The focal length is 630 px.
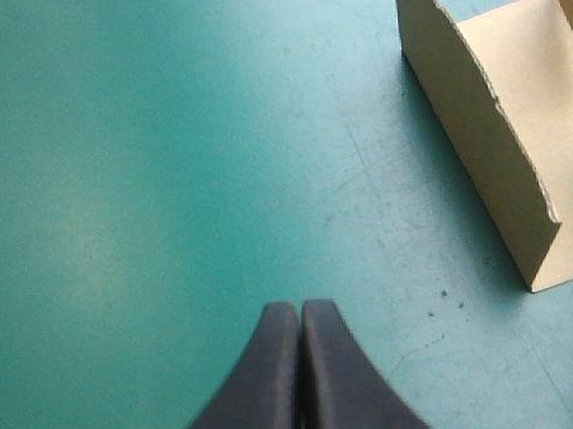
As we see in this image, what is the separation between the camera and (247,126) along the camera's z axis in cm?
41.6

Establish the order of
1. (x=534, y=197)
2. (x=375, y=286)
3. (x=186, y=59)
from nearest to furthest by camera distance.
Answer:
(x=534, y=197)
(x=375, y=286)
(x=186, y=59)

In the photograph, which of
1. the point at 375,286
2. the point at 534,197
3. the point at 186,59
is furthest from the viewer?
the point at 186,59

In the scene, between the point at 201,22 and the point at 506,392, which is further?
the point at 201,22

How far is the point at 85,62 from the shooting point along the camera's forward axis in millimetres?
461

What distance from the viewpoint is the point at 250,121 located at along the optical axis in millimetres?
417

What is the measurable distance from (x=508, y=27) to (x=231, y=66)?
187 millimetres

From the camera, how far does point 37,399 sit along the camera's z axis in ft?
1.214

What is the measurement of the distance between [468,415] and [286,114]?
0.211 meters

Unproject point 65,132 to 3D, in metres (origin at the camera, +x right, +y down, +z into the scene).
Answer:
(-0.154, -0.058, 0.440)

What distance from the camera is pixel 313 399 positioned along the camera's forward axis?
0.090m

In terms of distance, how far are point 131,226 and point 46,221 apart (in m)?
0.060

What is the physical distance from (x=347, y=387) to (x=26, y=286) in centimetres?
35.7

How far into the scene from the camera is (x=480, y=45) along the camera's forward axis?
40.3 cm

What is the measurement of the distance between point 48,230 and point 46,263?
0.074ft

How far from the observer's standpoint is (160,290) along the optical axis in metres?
0.382

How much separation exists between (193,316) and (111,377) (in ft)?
0.186

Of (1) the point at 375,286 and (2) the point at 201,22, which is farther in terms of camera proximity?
(2) the point at 201,22

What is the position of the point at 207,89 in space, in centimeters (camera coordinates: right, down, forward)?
(-5.5, -8.7, 43.3)

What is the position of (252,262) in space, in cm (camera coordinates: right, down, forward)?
(-2.1, 2.9, 37.8)

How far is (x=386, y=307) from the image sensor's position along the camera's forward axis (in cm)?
35.4

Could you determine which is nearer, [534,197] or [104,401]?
[534,197]

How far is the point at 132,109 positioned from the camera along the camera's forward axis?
0.438 metres
